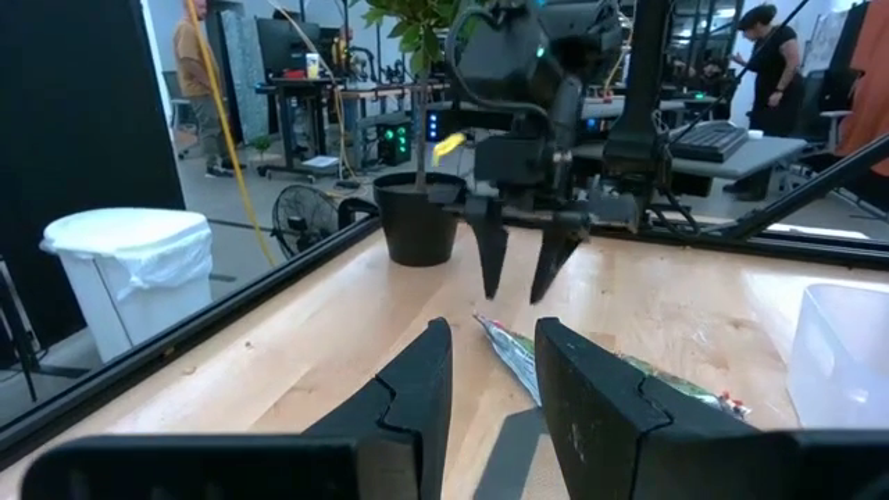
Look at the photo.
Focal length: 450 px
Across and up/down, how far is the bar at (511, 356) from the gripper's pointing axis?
right by 4.0 centimetres / down by 14.6 centimetres
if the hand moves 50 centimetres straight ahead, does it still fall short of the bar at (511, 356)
no
